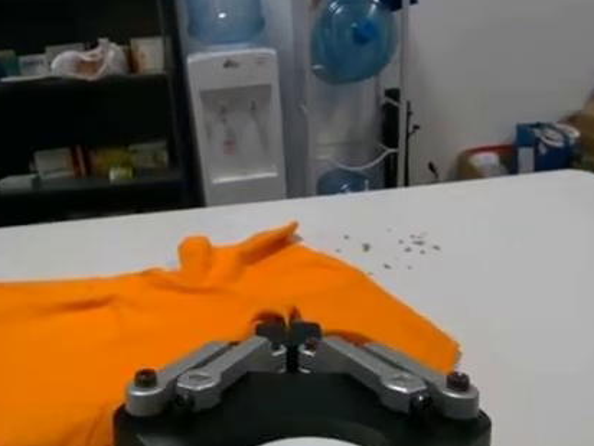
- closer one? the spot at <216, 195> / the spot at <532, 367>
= spot at <532, 367>
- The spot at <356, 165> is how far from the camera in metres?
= 2.09
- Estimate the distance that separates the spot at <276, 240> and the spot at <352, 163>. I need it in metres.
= 1.64
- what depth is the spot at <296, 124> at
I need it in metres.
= 1.87
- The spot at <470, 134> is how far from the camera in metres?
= 2.14
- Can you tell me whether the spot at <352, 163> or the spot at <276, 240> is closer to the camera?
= spot at <276, 240>
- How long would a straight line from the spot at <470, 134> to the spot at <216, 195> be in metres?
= 1.18
